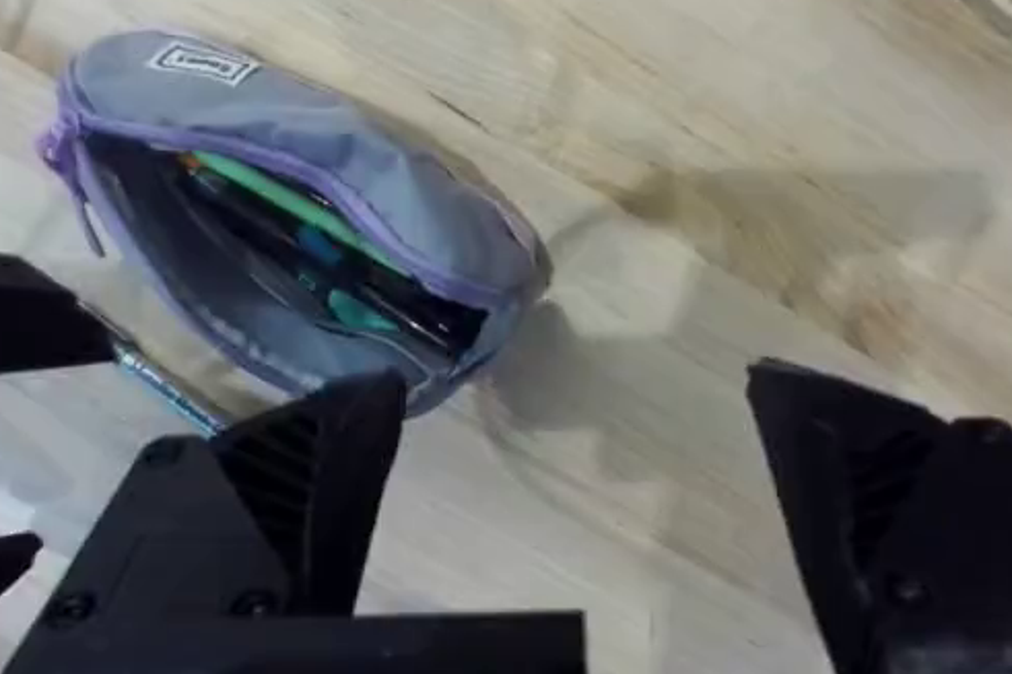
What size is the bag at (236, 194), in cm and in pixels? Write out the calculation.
Physical span ≈ 20.3 cm
Edge pixels: (60, 79), (487, 359)
Span in pixels = √((487 − 60)² + (359 − 79)²) = 511 px
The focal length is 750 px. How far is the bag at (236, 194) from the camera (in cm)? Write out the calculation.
Distance from the camera = focal length × physical span / span in pixels = 750 × 20.3 / 511 = 29.8 cm
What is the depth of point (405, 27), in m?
0.363
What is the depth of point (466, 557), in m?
0.400
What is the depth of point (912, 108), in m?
0.352
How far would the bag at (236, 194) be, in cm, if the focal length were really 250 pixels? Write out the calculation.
Distance from the camera = focal length × physical span / span in pixels = 250 × 20.3 / 511 = 9.9 cm
